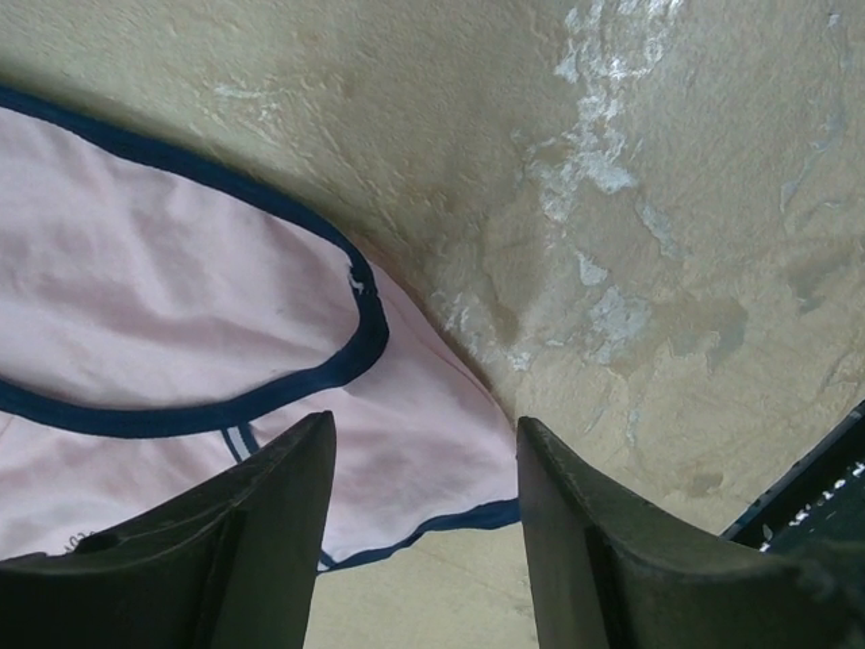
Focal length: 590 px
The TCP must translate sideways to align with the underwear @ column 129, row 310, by 78 millimeters left.
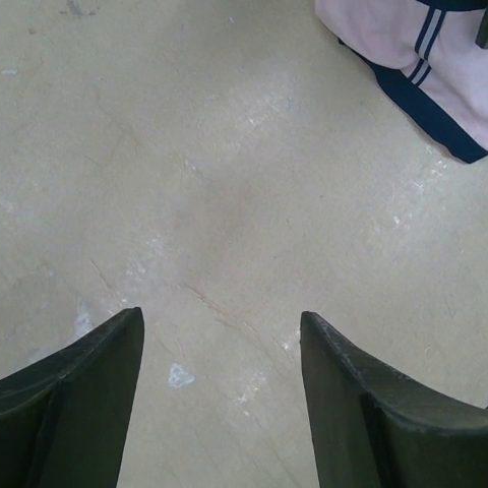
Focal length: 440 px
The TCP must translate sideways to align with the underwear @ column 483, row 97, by 141 millimeters right.
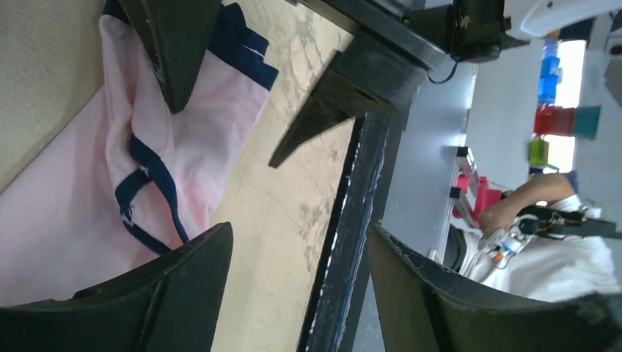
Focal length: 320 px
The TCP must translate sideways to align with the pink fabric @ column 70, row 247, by 110 millimeters left.
